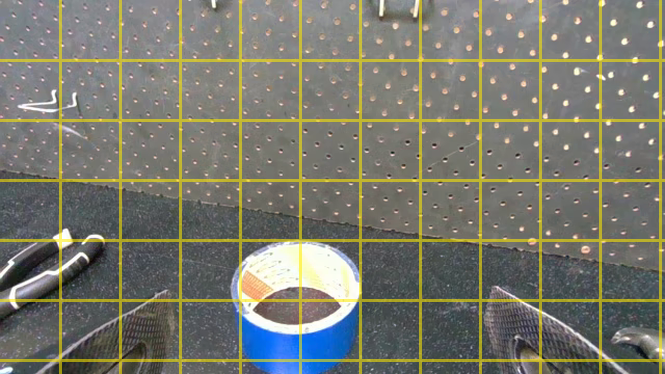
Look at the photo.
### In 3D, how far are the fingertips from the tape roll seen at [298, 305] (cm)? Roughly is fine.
That's about 20 centimeters.

